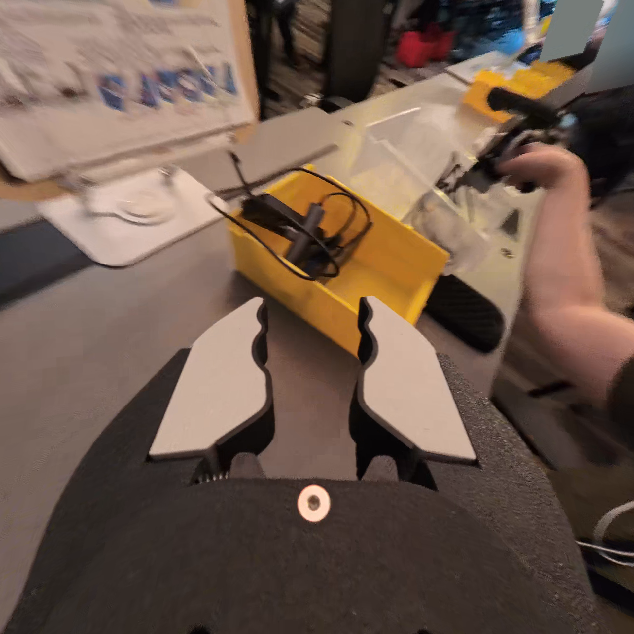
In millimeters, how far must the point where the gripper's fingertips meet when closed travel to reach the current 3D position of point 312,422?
247

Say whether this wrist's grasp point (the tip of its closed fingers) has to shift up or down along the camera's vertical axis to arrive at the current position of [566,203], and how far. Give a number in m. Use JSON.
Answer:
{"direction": "up", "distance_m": 0.178}

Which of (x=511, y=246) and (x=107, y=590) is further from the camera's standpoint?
(x=511, y=246)

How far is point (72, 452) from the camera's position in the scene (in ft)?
0.867

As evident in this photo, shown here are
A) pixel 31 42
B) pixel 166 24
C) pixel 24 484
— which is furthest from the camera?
pixel 166 24

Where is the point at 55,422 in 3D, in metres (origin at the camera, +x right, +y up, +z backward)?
(-0.268, -0.108, -0.273)

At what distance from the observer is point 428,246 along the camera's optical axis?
437 mm

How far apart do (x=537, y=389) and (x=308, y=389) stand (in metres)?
0.906

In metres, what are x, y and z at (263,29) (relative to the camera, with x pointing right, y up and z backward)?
(-0.292, 1.556, -1.440)

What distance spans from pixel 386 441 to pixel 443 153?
670 millimetres

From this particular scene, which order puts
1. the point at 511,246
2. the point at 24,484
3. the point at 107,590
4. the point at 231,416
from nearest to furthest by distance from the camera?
the point at 107,590, the point at 231,416, the point at 24,484, the point at 511,246

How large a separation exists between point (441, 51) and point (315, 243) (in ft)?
18.121

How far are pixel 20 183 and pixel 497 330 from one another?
67.3 cm

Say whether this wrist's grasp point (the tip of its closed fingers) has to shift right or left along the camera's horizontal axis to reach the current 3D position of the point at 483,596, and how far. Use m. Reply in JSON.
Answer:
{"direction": "right", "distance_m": 0.026}

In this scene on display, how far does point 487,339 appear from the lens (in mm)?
479

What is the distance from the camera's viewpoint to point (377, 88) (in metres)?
2.977

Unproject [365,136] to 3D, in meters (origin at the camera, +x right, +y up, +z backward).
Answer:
(0.082, 0.303, -0.447)

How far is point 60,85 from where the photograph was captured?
23.5cm

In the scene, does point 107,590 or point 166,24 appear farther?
point 166,24

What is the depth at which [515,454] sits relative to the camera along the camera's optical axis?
6.2cm

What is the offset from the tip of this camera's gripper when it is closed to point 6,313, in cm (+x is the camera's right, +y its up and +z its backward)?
(-36.0, -0.5, -16.6)

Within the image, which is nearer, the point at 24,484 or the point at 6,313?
the point at 24,484

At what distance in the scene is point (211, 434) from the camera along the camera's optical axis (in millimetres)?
65

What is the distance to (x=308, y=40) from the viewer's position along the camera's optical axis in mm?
3177

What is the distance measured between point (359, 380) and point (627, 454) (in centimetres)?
214.3

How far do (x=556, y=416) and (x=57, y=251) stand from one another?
1.961 meters

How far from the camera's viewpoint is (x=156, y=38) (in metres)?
0.274
